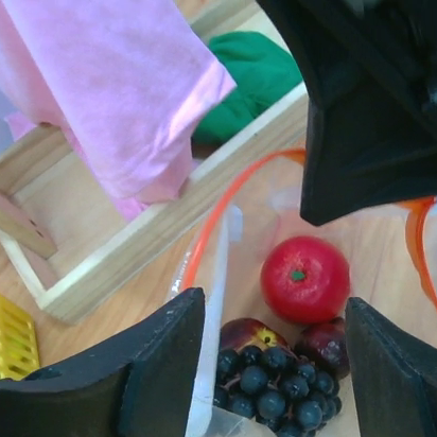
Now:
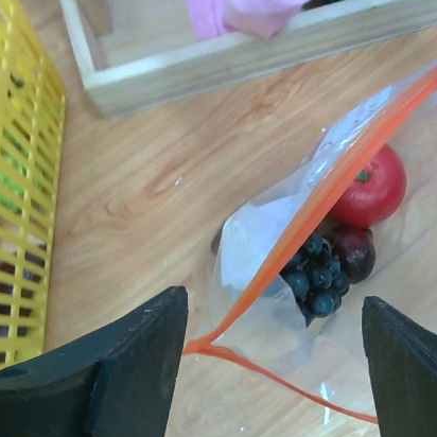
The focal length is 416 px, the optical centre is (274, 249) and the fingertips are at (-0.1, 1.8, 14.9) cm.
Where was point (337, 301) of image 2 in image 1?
[331, 405]
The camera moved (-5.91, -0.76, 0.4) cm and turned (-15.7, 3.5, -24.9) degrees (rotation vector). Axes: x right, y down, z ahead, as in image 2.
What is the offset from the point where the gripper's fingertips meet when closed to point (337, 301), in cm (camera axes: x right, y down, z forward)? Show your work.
Match in image 1: (331, 405)
Lens distortion: small
With the camera's turn undone = (331, 405) rotated by (15.7, -3.5, 24.9) degrees = (260, 291)
Shift in x = 260 - 337 = -77 px
Pixels from centre = 260 - 274 = -14 px
Depth = (focal length · move right - pixels from centre · move ahead) / shift = (416 · (-5.91) - (-14) · 0.4) / (-77) = (-2458.56 - (-5.6)) / (-77) = -2452.96 / (-77) = 31.9 cm
Right of the camera = (x - centre x) · depth / focal length = (337 - 274) · 31.9 / 416 = 4.8 cm
Down from the camera = (y - centre y) · depth / focal length = (301 - 249) · 31.9 / 416 = 4.0 cm
Offset = (right, down, depth) - fingertips = (4.8, 4.0, 31.9) - (-0.1, 1.8, 14.9) = (4.9, 2.2, 17.0) cm
If I closed now, would that point be between the fingertips? no
